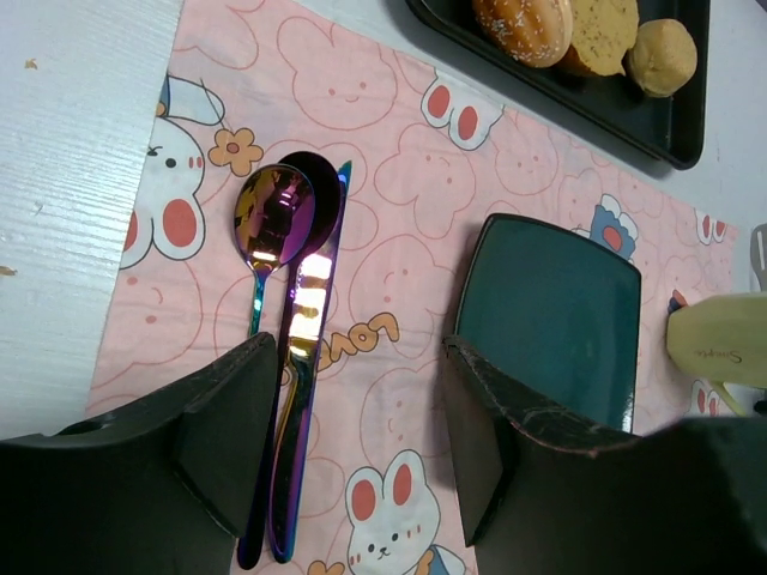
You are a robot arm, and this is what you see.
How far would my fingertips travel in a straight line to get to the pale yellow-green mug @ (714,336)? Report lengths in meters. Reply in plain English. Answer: Straight-line range from the fingertips to the pale yellow-green mug @ (714,336): 0.372m.
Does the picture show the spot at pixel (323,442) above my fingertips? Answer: No.
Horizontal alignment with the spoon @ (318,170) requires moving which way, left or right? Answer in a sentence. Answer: Aligning the TCP with the spoon @ (318,170) requires a shift to the left.
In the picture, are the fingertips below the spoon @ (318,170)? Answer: Yes.
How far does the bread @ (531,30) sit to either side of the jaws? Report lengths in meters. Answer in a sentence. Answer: Measured sideways from the fingers, the position of the bread @ (531,30) is 0.103m to the right.
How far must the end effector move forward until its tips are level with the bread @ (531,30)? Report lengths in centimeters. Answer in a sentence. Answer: The bread @ (531,30) lies ahead of the gripper tips, along the gripper axis, by 23.3cm.
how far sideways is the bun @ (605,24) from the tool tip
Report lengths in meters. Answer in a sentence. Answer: The left/right displacement of the bun @ (605,24) relative to the tool tip is 0.185m to the right.
